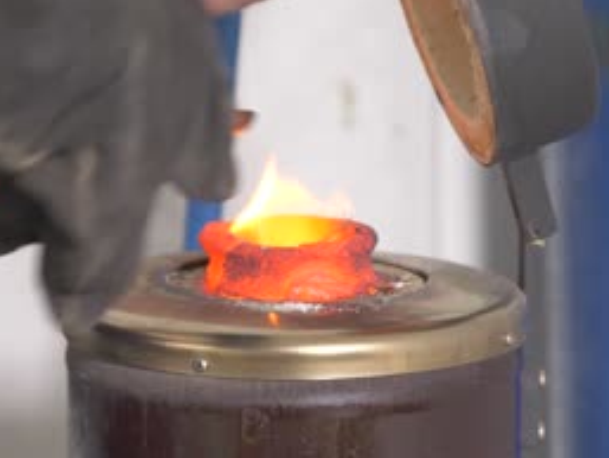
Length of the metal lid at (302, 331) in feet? 0.8
